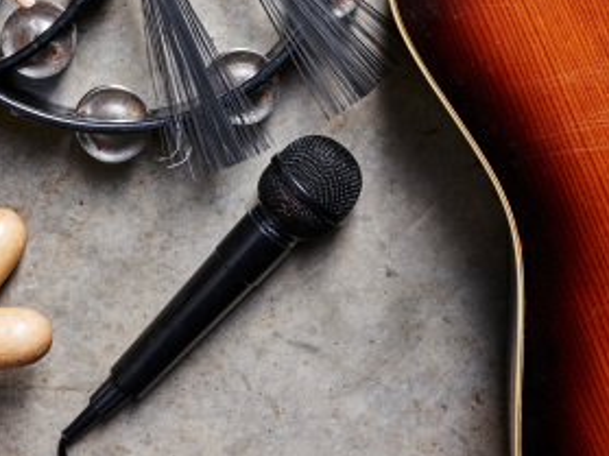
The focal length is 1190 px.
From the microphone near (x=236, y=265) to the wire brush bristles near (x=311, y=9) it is fifteen centimetres.
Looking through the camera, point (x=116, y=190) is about seventy centimetres away.
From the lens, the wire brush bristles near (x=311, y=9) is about sixty-six centimetres away.
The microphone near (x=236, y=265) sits sixty-four centimetres from the camera.
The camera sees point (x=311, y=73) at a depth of sixty-seven centimetres.
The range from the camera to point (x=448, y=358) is seventy centimetres.
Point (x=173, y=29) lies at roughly sixty-five centimetres from the camera.
